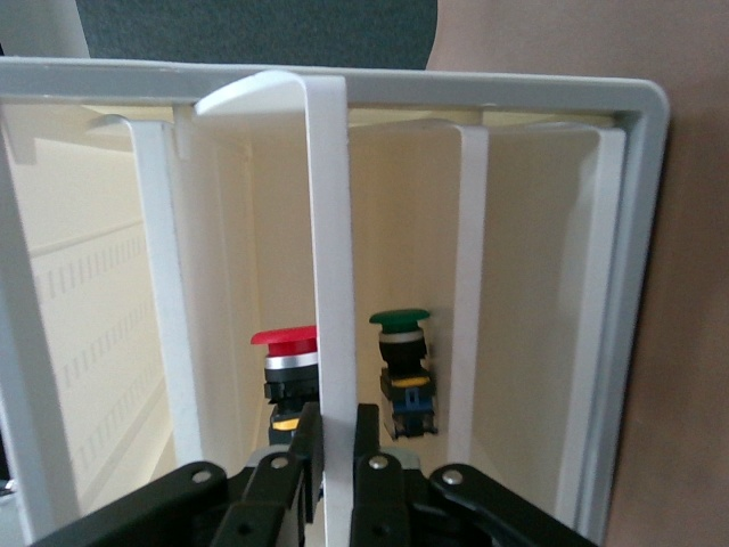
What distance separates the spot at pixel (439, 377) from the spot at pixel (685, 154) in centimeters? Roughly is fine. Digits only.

16

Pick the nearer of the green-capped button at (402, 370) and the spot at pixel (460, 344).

spot at pixel (460, 344)

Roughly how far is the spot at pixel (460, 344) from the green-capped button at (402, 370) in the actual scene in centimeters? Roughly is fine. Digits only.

7

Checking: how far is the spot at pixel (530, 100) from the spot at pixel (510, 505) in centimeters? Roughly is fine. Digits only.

15

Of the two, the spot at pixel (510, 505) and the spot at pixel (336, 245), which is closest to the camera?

spot at pixel (510, 505)

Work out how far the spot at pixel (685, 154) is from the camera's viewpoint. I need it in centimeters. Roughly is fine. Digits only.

19

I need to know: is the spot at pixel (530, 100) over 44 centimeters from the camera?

nope

